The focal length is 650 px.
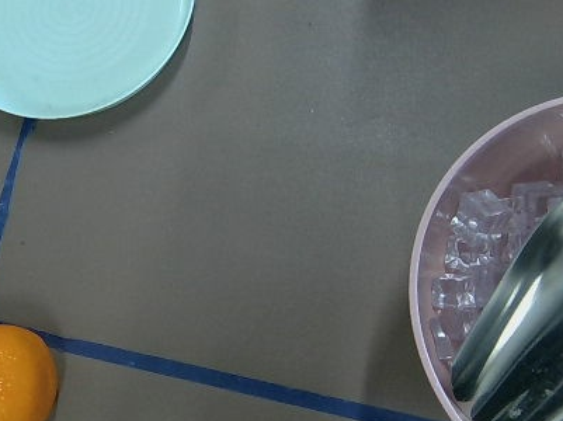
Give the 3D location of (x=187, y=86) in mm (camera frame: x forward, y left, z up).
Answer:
(440, 64, 85)

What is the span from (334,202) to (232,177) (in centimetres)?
6.8

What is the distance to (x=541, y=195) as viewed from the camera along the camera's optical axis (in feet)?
1.232

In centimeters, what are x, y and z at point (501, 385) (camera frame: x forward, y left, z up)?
(32.6, -10.8, -8.6)

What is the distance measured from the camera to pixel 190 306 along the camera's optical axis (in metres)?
0.404

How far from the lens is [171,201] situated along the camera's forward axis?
0.421 meters

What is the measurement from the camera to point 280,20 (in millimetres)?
449

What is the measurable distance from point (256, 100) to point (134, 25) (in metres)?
0.103

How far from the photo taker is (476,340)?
1.073 feet

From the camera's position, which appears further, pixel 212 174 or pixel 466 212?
pixel 212 174

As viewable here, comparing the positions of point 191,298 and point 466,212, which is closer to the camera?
point 466,212

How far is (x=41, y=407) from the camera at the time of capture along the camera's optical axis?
0.364m

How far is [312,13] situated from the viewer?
0.449 m

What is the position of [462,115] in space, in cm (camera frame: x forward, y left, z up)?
(42.7, -11.5, 6.1)

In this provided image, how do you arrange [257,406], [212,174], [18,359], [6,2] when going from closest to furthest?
[18,359] < [257,406] < [212,174] < [6,2]

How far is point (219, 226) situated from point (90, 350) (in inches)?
4.45

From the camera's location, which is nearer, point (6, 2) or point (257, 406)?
point (257, 406)

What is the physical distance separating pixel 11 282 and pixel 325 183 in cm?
21.4

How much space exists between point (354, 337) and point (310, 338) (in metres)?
0.026

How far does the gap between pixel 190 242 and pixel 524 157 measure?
0.202 meters

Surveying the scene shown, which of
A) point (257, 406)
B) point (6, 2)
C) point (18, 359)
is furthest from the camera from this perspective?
point (6, 2)

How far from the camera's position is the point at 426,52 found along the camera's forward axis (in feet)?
1.437

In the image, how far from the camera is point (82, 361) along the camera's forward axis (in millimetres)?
398
